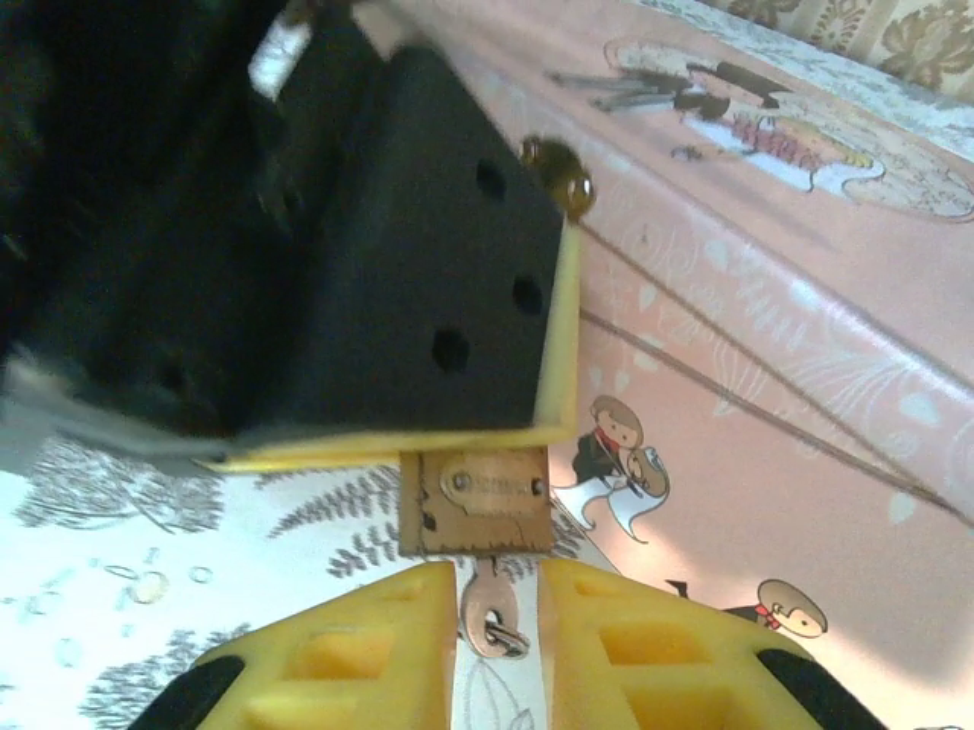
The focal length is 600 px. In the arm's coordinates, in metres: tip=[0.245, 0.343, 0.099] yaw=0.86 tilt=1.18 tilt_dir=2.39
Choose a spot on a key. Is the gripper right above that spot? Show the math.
Key: pixel (495, 621)
Going straight down, the gripper lands at: (490, 629)
Gap right in the image ≈ 0.002 m
Gap up in the image ≈ 0.002 m
Image right, in the arm's axes = (cos(yaw), sin(yaw)) = (cos(0.86), sin(0.86)) = (0.652, 0.758)
Image up, in the arm's axes = (-sin(yaw), cos(yaw)) = (-0.758, 0.652)
Move = gap right · image right + gap up · image up = 0.002 · (0.652, 0.758) + 0.002 · (-0.758, 0.652) = (0.000, 0.003) m
Goal = tip + move = (0.245, 0.343) + (0.000, 0.003) = (0.245, 0.346) m
Distance to move = √(0.000² + 0.003²) = 0.003 m
Lined up (within 0.02 m)? 0.003 < 0.02, so yes
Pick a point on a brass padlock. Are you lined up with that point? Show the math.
Brass padlock: pixel (475, 504)
Going straight down, the gripper lands at: (490, 629)
Gap right in the image ≈ -0.003 m
Gap up in the image ≈ 0.013 m
Image right, in the arm's axes = (cos(yaw), sin(yaw)) = (cos(0.86), sin(0.86)) = (0.652, 0.758)
Image up, in the arm's axes = (-sin(yaw), cos(yaw)) = (-0.758, 0.652)
Move = gap right · image right + gap up · image up = -0.003 · (0.652, 0.758) + 0.013 · (-0.758, 0.652) = (-0.012, 0.006) m
Goal = tip + move = (0.245, 0.343) + (-0.012, 0.006) = (0.233, 0.349) m
Distance to move = √((-0.012)² + 0.006²) = 0.013 m
Lined up (within 0.02 m)? 0.013 < 0.02, so yes
